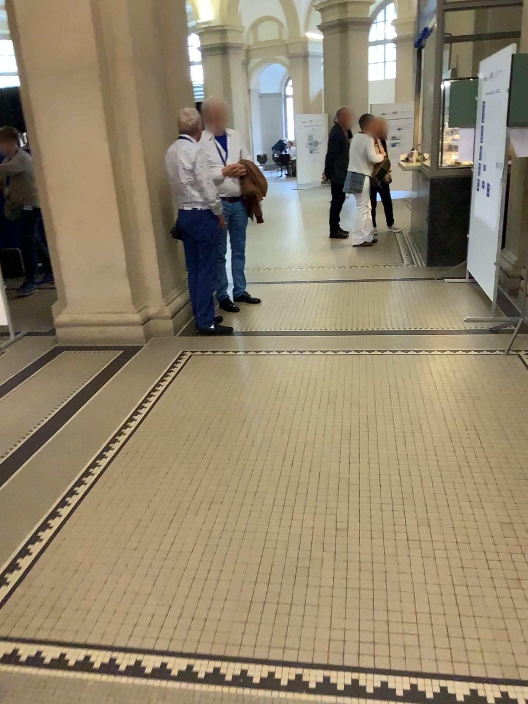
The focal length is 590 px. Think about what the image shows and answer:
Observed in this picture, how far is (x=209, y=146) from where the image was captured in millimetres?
4375

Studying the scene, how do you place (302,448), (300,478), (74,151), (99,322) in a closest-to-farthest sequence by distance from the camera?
(300,478)
(302,448)
(74,151)
(99,322)

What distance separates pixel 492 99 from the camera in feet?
13.9

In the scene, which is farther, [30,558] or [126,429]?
[126,429]

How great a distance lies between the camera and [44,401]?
3611mm

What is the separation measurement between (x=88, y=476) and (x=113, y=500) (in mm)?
272

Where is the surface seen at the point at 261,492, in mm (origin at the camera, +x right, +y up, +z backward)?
(-17, -618, -2545)

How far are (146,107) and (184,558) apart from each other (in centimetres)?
339

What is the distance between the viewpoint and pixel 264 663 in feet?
5.61

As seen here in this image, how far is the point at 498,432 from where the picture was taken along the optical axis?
2.91 meters

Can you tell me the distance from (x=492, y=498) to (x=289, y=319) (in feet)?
8.83

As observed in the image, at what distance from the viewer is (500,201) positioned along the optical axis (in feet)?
14.4

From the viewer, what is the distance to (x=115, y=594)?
202 centimetres

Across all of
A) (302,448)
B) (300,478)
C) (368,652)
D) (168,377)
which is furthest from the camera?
(168,377)

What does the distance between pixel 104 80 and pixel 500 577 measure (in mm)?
3834

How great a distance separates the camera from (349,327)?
15.1 feet

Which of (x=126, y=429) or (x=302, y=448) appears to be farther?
(x=126, y=429)

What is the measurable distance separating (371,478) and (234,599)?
898 millimetres

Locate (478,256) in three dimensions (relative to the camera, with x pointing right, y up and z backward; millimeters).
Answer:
(1775, 783, -4871)

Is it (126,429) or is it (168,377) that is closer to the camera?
(126,429)

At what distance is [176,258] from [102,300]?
2.58 feet

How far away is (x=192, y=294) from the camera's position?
15.0ft

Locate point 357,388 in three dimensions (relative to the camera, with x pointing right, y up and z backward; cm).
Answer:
(56, -23, -353)
